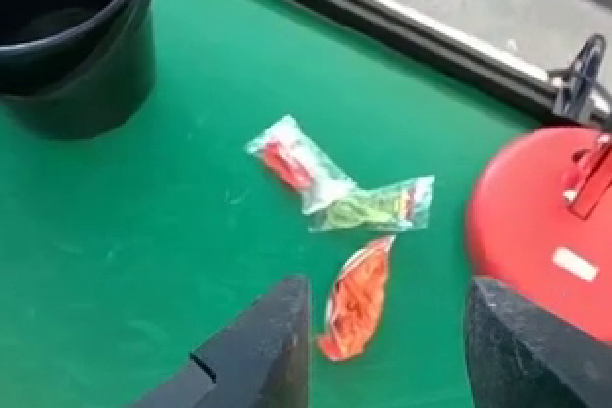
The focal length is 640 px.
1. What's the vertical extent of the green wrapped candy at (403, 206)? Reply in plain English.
The green wrapped candy at (403, 206) rises 1.8 centimetres from the table.
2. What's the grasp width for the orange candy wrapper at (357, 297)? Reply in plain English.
For the orange candy wrapper at (357, 297), the width is 3.2 centimetres.
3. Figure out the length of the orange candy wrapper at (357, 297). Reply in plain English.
Along its longest axis, the orange candy wrapper at (357, 297) measures 7.4 centimetres.
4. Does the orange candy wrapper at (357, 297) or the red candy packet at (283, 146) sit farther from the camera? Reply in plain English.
For the orange candy wrapper at (357, 297) versus the red candy packet at (283, 146), the deeper object is the red candy packet.
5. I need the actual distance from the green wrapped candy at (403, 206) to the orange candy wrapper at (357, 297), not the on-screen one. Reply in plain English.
The real-world distance between the green wrapped candy at (403, 206) and the orange candy wrapper at (357, 297) is approximately 6.9 centimetres.
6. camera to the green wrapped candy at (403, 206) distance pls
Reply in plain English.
The camera sees the green wrapped candy at (403, 206) at a depth of 40.5 centimetres.
